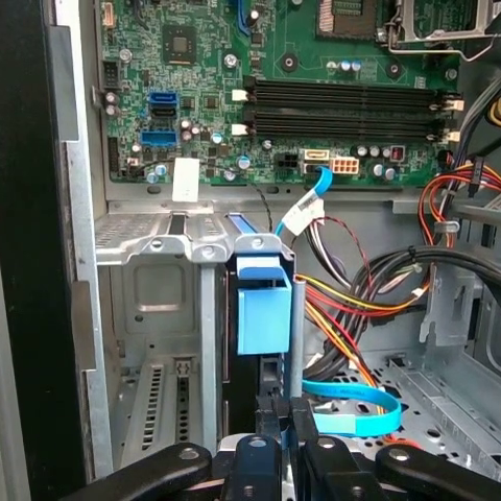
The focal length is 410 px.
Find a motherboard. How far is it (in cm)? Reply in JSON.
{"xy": [271, 91], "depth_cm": 26.9}
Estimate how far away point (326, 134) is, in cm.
28.2
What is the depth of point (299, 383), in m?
0.178
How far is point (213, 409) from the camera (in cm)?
16.8
